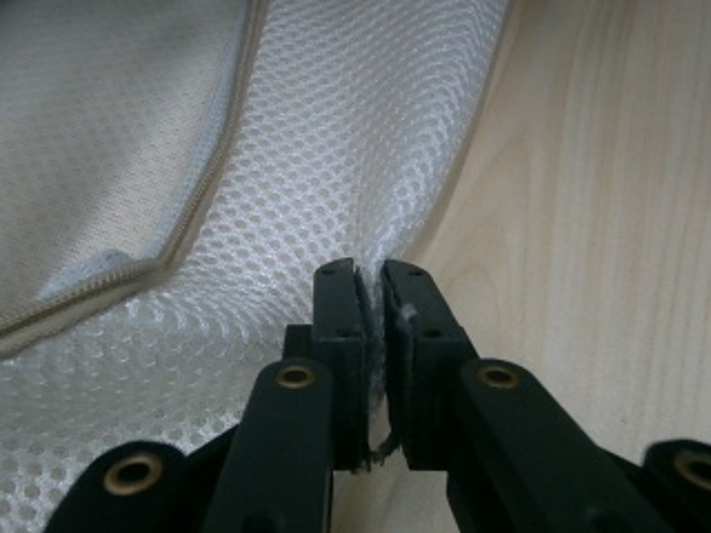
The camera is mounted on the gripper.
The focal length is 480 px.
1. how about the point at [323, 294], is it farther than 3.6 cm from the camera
Yes.
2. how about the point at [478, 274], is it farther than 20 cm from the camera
No.
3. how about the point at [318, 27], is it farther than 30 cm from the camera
No.
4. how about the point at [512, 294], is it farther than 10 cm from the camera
Yes.
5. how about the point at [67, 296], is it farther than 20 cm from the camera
No.
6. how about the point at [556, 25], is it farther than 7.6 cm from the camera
Yes.
